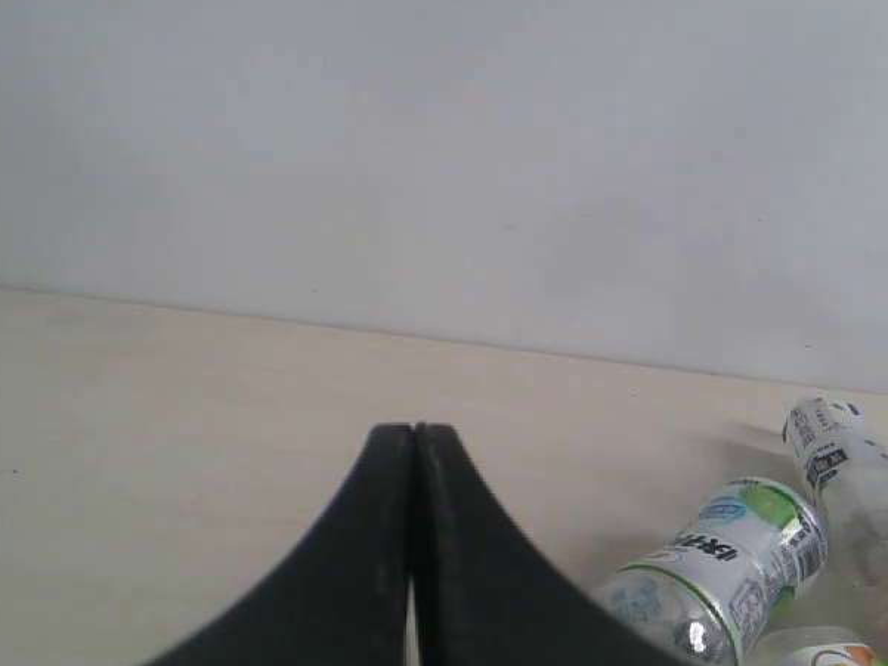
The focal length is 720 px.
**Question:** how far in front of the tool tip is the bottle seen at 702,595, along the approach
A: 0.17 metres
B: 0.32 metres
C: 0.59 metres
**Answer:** A

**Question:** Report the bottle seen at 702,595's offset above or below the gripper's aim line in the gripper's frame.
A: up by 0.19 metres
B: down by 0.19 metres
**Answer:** B

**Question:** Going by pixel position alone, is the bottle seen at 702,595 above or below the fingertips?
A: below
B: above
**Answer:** A

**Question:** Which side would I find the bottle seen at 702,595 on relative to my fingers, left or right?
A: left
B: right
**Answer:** B

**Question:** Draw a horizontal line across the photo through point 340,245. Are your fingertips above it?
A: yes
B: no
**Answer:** B

